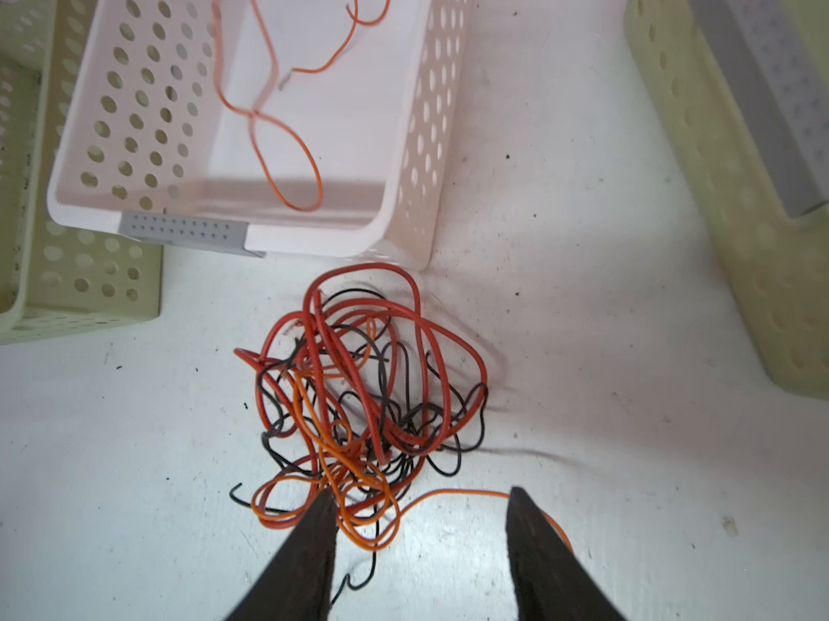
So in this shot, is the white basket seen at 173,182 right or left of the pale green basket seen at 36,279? right
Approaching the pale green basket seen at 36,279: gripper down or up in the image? up
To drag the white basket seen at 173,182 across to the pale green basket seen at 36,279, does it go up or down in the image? down
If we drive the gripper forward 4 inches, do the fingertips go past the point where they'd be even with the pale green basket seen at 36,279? no
